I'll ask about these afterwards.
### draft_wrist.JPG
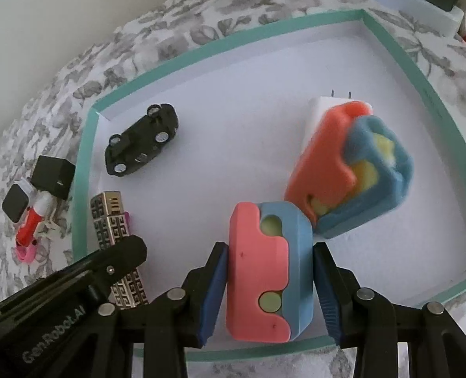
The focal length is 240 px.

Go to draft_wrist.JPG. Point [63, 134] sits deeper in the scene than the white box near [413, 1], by 0.138 meters.
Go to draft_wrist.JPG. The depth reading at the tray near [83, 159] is 0.200 meters.
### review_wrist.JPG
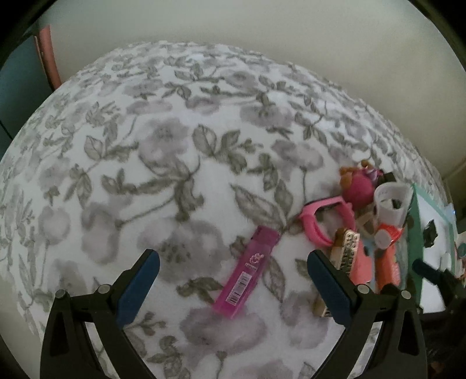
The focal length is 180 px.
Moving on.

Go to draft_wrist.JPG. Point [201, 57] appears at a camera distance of 0.196 meters.
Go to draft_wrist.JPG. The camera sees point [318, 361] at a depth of 0.112 meters.
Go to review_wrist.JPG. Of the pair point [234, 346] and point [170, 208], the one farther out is point [170, 208].
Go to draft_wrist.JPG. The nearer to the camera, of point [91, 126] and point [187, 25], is point [91, 126].
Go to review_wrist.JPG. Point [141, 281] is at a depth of 0.079 meters.
